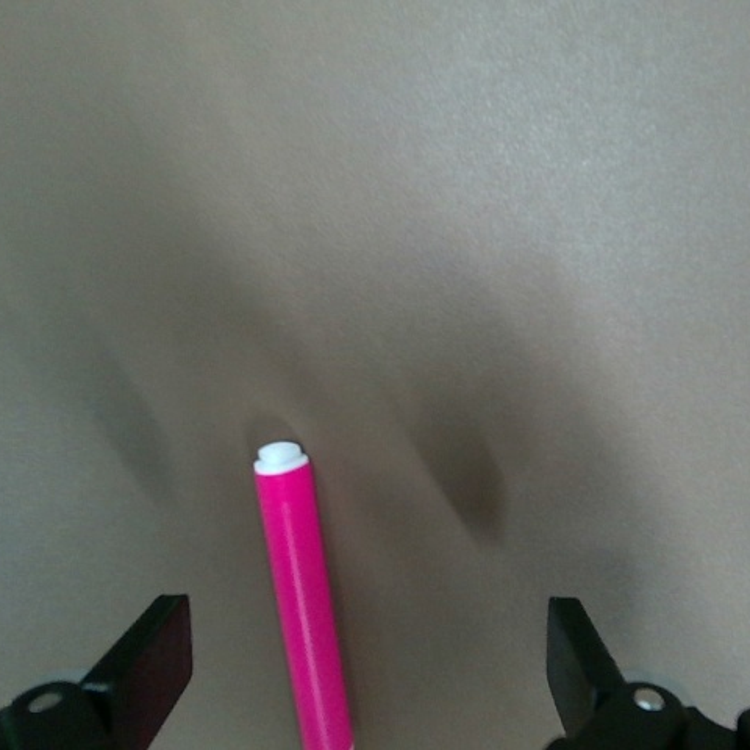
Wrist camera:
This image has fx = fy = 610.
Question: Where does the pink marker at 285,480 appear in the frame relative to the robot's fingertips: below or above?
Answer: In the frame, the pink marker at 285,480 is above the robot's fingertips.

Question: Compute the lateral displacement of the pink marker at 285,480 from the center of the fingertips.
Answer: That's 2.3 cm left.

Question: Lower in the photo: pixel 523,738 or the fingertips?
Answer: In the photo, pixel 523,738 appears lower than the fingertips.

